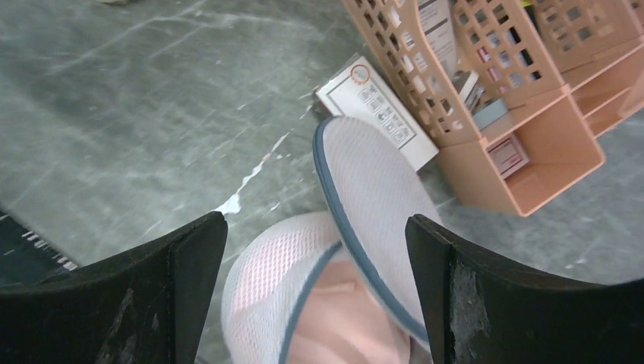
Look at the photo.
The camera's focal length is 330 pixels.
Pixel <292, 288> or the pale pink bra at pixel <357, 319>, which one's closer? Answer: pixel <292, 288>
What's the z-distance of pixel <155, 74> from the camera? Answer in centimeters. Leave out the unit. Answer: 30.3
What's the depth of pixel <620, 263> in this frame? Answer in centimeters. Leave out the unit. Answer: 35.6
